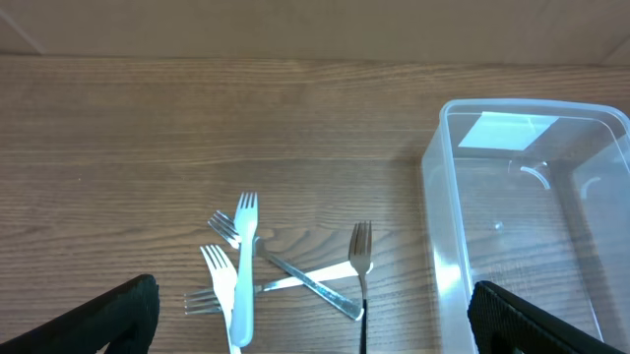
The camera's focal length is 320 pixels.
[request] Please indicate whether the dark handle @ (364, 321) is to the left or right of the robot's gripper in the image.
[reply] right
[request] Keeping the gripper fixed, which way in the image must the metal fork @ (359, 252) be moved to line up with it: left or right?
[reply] left
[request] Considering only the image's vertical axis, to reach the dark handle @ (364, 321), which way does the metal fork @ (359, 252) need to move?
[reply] down
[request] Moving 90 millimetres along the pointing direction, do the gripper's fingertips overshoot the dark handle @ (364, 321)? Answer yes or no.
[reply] no
